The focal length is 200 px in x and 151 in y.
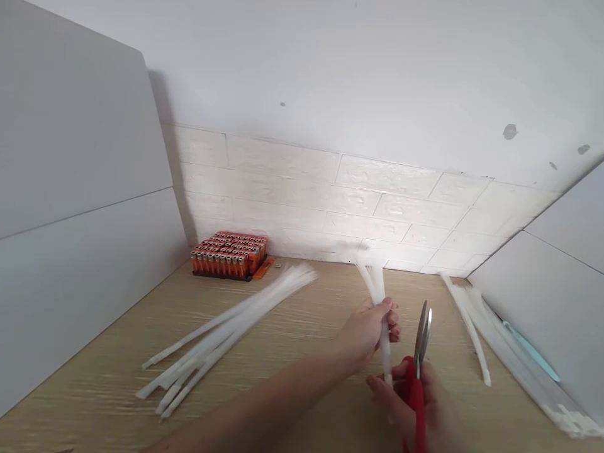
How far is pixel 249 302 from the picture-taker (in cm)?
37.1

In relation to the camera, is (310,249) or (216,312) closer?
(216,312)

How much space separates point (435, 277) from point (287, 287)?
39.7 cm

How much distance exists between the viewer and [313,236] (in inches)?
19.37

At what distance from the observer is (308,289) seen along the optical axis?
1.437 ft

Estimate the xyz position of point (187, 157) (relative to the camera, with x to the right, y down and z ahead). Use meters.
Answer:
(-0.206, -0.168, 0.415)

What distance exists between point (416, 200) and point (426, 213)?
4.8 cm

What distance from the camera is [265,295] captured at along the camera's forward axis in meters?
0.39

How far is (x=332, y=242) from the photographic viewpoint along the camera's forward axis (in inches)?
19.44

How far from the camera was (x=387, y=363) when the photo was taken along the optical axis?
230 mm

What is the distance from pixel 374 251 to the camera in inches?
19.26

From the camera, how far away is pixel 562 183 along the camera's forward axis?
0.997 feet

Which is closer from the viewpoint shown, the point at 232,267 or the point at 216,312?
the point at 216,312

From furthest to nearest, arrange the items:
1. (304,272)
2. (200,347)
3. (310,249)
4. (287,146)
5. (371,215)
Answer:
(310,249) → (304,272) → (371,215) → (287,146) → (200,347)

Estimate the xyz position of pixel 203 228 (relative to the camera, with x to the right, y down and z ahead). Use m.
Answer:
(-0.229, 0.006, 0.535)

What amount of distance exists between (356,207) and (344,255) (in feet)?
0.61

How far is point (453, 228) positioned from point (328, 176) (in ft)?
1.07

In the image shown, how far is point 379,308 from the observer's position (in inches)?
10.43

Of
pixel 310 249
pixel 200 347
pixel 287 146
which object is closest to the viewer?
pixel 200 347

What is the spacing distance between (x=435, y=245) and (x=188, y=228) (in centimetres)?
60.9

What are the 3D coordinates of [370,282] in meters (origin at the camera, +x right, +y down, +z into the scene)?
(0.118, 0.129, 0.325)

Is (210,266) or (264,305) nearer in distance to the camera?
(264,305)

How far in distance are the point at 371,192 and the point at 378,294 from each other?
0.26 meters
